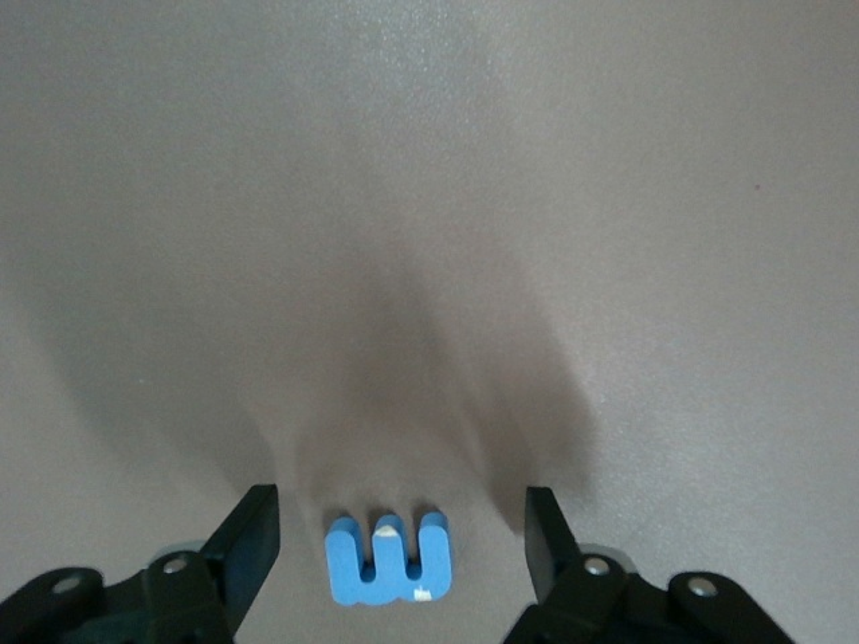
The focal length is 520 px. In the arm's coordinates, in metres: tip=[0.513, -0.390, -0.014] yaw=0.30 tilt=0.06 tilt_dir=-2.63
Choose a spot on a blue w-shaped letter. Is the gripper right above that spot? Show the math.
Blue w-shaped letter: at (388, 558)
Going straight down, the gripper lands at: (401, 524)
Gap right in the picture ≈ -0.002 m
Gap up in the picture ≈ -0.004 m
Picture right, in the arm's axes = (cos(yaw), sin(yaw)) = (cos(0.30), sin(0.30)) = (0.955, 0.296)
Picture up, in the arm's axes = (-sin(yaw), cos(yaw)) = (-0.296, 0.955)
Move = gap right × picture right + gap up × picture up = -0.002 × (0.955, 0.296) + (-0.004) × (-0.296, 0.955) = (-0.001, -0.004) m
New position = tip + move = (0.513, -0.390) + (-0.001, -0.004) = (0.512, -0.394) m
Length of the move = √((-0.001)² + (-0.004)²) = 0.004 m
Lined up (within 0.02 m)? 0.004 < 0.02, so yes
